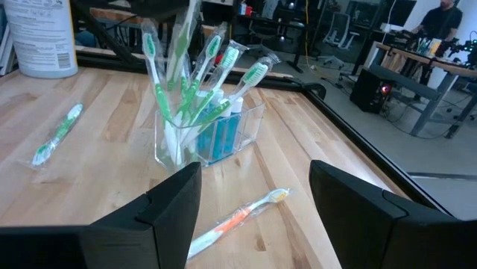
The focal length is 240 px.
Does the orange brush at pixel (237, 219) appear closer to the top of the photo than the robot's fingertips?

No

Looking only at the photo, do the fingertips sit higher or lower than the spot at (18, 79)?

Lower

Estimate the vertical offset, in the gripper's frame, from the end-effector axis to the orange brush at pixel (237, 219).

13.8 centimetres down

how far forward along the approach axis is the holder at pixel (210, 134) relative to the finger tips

Approx. 21.4 centimetres

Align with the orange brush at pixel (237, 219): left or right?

Left

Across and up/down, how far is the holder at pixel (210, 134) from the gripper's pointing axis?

4.7 centimetres left, 6.3 centimetres down

